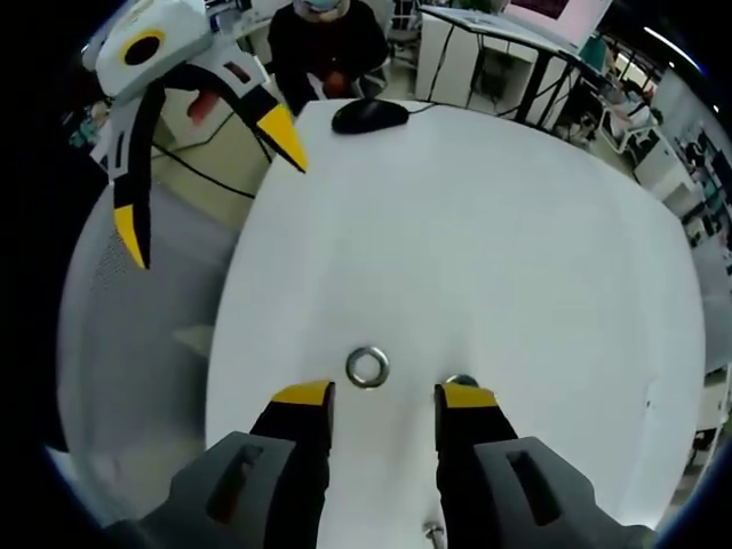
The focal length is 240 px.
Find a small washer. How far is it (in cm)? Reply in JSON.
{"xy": [364, 351], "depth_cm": 18.9}
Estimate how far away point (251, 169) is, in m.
1.24
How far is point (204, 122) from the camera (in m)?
1.36
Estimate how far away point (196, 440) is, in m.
0.16
